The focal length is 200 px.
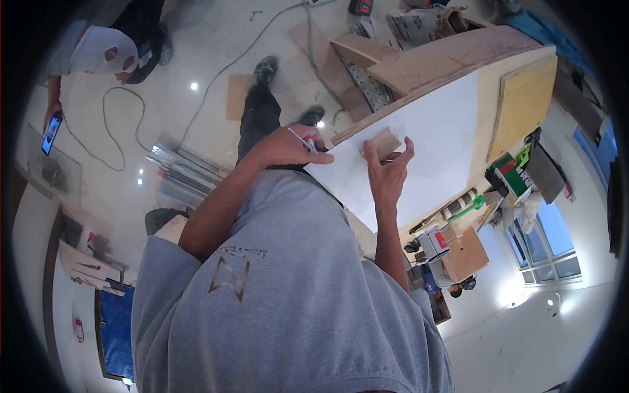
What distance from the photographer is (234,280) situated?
186mm

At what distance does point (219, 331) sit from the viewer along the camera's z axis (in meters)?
0.14

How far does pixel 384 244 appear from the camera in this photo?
0.41m

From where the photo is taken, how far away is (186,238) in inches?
11.12

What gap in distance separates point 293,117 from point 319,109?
16.9 cm

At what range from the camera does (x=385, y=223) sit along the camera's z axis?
0.40m

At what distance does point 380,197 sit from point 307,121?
915 mm

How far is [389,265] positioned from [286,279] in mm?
288

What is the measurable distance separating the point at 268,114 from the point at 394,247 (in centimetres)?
54.3

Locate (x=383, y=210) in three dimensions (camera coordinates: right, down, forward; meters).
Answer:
(0.136, 0.009, 0.398)

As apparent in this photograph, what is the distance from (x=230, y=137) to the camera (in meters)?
1.13

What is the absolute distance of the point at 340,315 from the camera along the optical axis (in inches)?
7.00

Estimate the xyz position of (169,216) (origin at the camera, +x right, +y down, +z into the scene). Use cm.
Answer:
(-95.5, 6.2, 103.4)

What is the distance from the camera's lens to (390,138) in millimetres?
390

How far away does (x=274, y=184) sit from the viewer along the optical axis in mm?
444

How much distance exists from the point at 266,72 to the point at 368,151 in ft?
2.64

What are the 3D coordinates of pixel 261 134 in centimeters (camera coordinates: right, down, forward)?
(-16.3, -21.2, 54.3)

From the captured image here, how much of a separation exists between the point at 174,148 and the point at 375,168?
3.957ft
